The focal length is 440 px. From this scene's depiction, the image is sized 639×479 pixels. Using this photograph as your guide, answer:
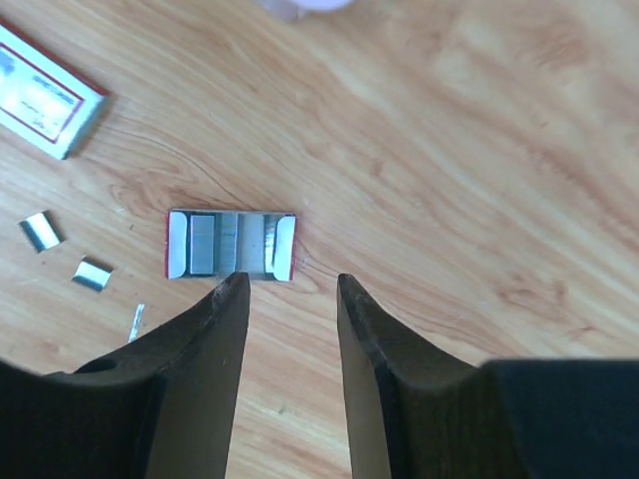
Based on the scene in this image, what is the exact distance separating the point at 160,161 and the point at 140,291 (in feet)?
0.244

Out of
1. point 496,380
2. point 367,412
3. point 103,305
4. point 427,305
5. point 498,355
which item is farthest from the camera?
point 498,355

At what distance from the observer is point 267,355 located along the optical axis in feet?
0.903

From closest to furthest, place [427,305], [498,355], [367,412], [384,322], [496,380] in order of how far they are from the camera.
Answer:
[496,380]
[367,412]
[384,322]
[427,305]
[498,355]

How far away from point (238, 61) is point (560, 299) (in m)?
0.261

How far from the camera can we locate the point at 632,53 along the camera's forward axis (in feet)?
0.884

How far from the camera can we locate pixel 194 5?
0.216 m

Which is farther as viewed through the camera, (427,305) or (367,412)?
(427,305)

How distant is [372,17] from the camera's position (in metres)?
0.234

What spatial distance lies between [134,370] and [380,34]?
22.3 cm

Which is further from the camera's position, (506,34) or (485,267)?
(485,267)

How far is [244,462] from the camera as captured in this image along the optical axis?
11.51 inches

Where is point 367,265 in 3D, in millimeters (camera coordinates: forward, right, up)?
(273, 29, -15)

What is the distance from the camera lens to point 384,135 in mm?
253

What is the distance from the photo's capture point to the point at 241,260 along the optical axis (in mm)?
251

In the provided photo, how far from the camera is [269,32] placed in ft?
0.742

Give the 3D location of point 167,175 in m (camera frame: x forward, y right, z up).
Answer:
(0.235, -0.082, 0.035)

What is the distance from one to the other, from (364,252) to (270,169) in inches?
2.99

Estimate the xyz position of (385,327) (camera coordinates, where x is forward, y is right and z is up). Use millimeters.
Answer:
(96, 14, -19)

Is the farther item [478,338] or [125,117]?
[478,338]

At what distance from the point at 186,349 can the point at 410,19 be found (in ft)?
0.731

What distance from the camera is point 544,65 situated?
0.260m

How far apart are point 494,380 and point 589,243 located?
316mm
